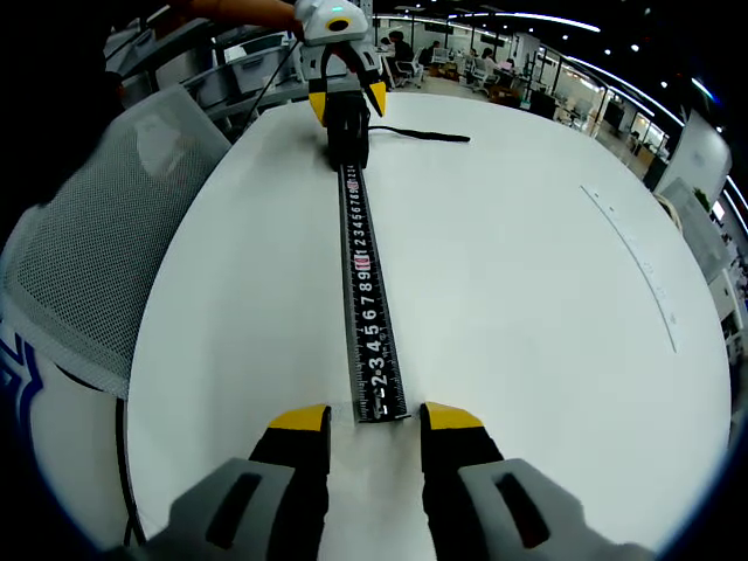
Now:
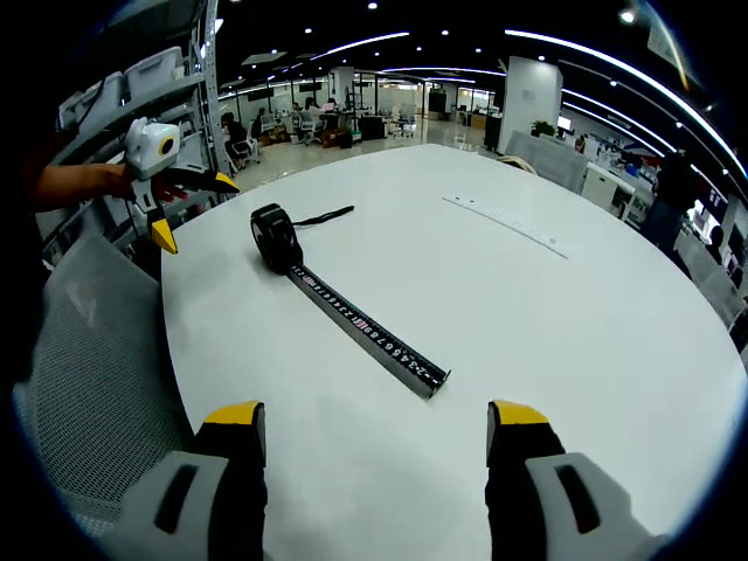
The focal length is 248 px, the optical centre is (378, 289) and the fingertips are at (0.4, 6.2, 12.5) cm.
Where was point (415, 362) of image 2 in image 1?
[383, 360]
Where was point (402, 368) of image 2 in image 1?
[358, 356]
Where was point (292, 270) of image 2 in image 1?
[345, 168]
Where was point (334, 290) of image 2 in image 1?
[369, 208]
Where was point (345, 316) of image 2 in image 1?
[353, 243]
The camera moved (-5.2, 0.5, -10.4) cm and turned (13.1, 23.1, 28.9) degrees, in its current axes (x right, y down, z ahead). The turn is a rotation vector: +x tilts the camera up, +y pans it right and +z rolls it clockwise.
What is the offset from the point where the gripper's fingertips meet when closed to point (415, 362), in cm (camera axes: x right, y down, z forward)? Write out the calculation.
Same point in image 1: (383, 360)
Lens distortion: small
Without the rotation = (383, 360) rotated by (-13.1, -23.1, -28.9) degrees = (334, 444)
Disparity in y = 444 - 362 = 82 px
Pixels from centre = 444 - 289 = 155 px
Depth = (focal length * move down - pixels from centre * move ahead) / disparity = (248 * 0.5 - 155 * (-10.4)) / 82 = (124 - (-1612)) / 82 = 1736 / 82 = 21.2 cm
Right of the camera ~ 3.3 cm
Down from the camera ~ 6.5 cm
From the fingertips = (right, down, depth) - fingertips = (3.3, 6.5, 21.2) - (0.4, 6.2, 12.5) = (2.9, 0.3, 8.7) cm
Between the fingers? no
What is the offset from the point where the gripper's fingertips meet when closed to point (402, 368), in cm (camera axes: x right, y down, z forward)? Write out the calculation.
Same point in image 1: (358, 356)
Lens distortion: small
Without the rotation = (358, 356) rotated by (-13.1, -23.1, -28.9) degrees = (305, 460)
Disparity in x = 305 - 402 = -97 px
Pixels from centre = 305 - 378 = -73 px
Depth = (focal length * move right - pixels from centre * move ahead) / disparity = (248 * (-5.2) - (-73) * (-10.4)) / (-97) = (-1289.6 - 759.2) / (-97) = -2048.8 / (-97) = 21.1 cm
Right of the camera ~ 2.1 cm
Down from the camera ~ 7.1 cm
From the fingertips = (right, down, depth) - fingertips = (2.1, 7.1, 21.1) - (0.4, 6.2, 12.5) = (1.7, 0.9, 8.6) cm
Between the fingers? no
